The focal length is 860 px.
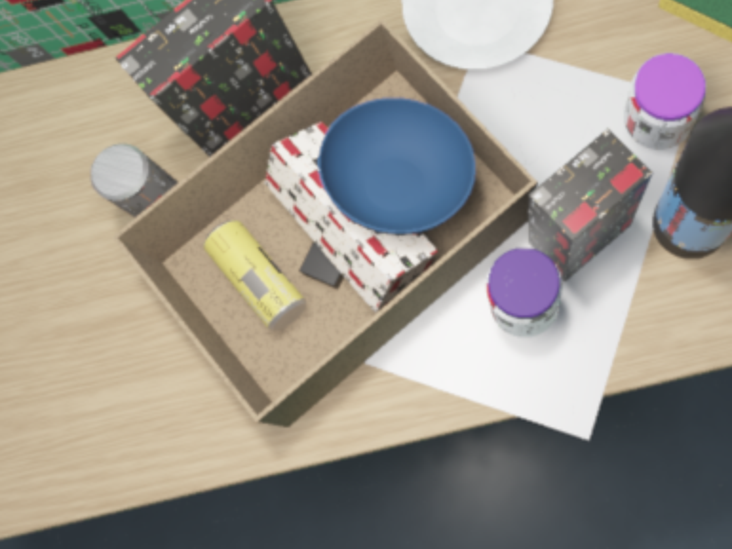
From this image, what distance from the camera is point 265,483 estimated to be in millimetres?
1942

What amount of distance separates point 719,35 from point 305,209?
1.787ft

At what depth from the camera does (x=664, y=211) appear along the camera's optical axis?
890 mm

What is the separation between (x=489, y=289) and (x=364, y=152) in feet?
0.737

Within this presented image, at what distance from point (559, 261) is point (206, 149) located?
1.399 ft

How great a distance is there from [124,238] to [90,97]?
272 millimetres

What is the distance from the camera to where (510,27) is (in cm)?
105.5

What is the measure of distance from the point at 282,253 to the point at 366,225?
0.612ft

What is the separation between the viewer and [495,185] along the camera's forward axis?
39.93 inches

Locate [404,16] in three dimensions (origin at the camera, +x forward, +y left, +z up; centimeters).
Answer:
(106.6, -4.8, 32.3)

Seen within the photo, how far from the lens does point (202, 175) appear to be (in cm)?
96.9

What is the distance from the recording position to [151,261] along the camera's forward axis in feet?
3.337

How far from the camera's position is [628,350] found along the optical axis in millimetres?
946

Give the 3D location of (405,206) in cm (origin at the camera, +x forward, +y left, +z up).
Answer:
(95.1, -4.5, 7.6)

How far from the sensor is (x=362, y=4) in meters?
1.104

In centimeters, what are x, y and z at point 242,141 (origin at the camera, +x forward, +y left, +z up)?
(96.7, 13.5, 14.7)

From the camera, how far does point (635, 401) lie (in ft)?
6.002
